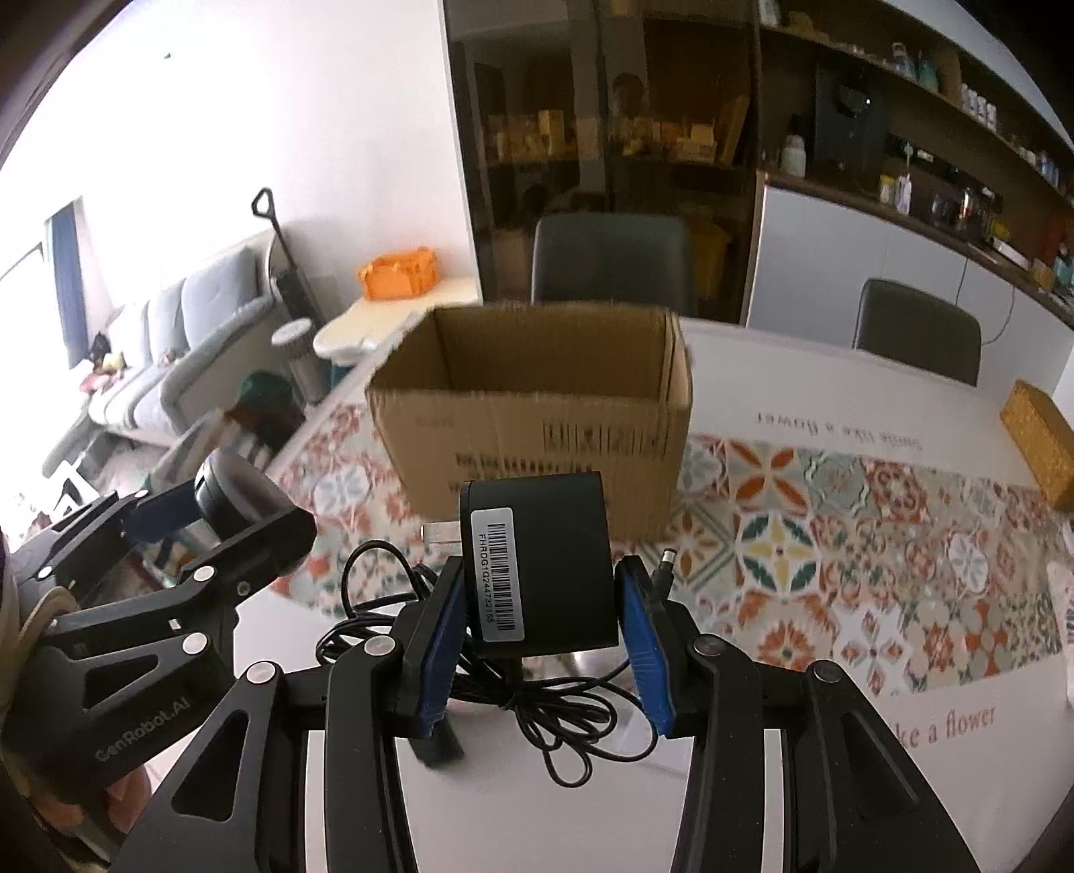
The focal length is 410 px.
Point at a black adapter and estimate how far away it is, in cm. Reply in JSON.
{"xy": [535, 534], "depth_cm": 11.0}
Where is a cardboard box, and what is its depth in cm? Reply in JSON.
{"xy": [605, 362], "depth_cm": 37.7}
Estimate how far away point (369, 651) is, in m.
0.070
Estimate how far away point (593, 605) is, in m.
0.103
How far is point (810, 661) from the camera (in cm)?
25.0
